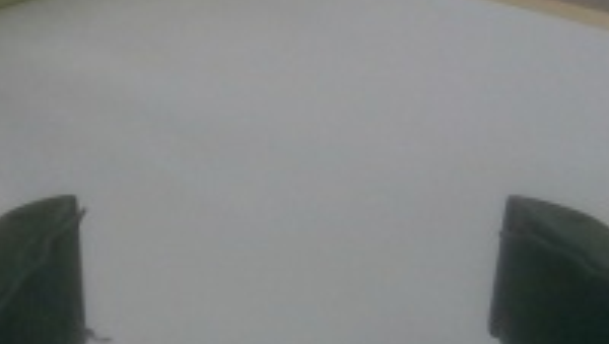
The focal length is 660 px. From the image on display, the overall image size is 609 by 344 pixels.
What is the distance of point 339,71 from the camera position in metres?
0.344

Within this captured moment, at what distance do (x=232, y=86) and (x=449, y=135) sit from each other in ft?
0.339

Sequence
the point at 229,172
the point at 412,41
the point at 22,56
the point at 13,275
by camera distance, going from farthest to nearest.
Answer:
the point at 412,41
the point at 22,56
the point at 229,172
the point at 13,275

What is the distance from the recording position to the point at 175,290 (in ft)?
0.669

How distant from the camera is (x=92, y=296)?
199 millimetres

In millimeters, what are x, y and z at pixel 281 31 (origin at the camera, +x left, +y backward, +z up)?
(14, -383, 80)

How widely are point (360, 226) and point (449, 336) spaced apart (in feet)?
0.179

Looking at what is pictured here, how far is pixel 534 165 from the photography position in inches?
11.05

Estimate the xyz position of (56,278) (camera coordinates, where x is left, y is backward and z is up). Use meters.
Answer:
(0.031, -0.081, -0.013)

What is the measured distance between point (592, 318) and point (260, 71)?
0.273 metres

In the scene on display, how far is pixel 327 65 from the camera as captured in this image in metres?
0.348

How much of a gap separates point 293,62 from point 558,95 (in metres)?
0.130

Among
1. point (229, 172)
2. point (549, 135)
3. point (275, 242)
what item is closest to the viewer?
point (275, 242)

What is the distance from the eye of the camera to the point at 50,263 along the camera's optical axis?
0.079 metres

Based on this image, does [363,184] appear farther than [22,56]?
No

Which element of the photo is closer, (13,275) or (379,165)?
(13,275)

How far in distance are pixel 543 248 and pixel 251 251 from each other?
0.144m

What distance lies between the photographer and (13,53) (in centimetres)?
33.9

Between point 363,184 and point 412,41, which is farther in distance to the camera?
point 412,41

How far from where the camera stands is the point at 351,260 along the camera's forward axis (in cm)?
22.3

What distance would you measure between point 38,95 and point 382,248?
179 mm

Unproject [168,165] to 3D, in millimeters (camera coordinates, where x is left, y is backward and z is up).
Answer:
(55, -262, 2)

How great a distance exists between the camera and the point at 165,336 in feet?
0.619
